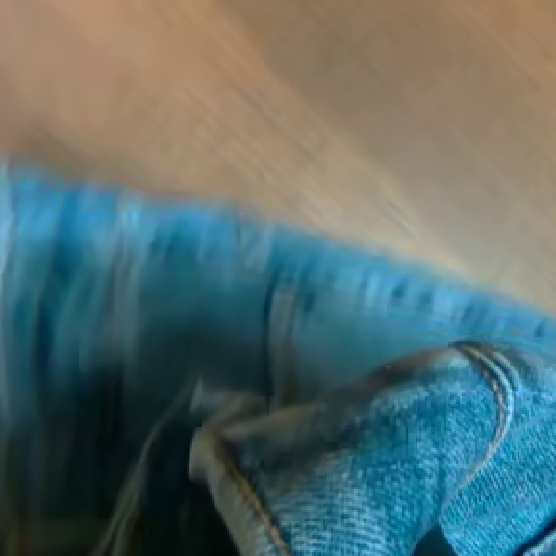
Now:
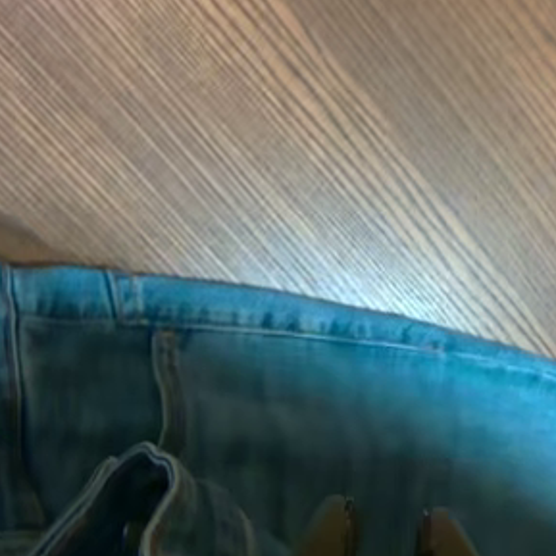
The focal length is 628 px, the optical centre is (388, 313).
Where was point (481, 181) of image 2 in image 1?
[525, 257]
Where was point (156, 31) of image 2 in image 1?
[130, 136]
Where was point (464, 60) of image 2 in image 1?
[491, 120]
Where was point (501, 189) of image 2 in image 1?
[547, 262]
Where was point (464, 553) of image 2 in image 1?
on the gripper
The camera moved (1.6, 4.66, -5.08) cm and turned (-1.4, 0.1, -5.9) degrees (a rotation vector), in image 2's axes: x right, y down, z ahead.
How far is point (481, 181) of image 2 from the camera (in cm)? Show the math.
Match in image 1: (525, 257)
Lens distortion: small
Corrected for the turn = (525, 257) rotated by (1.4, -0.1, 5.9) degrees = (530, 256)
Parallax in y = 256 - 181 = 75 px
Pixels from centre = 256 - 313 = -57 px
Depth = (focal length * move down - pixels from centre * move ahead) / parallax = (628 * 4.66 - (-57) * (-5.08)) / 75 = (2926.48 - 289.56) / 75 = 2636.92 / 75 = 35.2 cm
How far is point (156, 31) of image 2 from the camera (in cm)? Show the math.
Match in image 1: (130, 136)
Lens distortion: small
Corrected for the turn = (130, 136) rotated by (1.4, -0.1, 5.9) degrees = (147, 93)
Parallax in y = 93 - 31 = 62 px
Pixels from centre = 93 - 313 = -220 px
Depth = (focal length * move down - pixels from centre * move ahead) / parallax = (628 * 4.66 - (-220) * (-5.08)) / 62 = (2926.48 - 1117.6) / 62 = 1808.88 / 62 = 29.2 cm
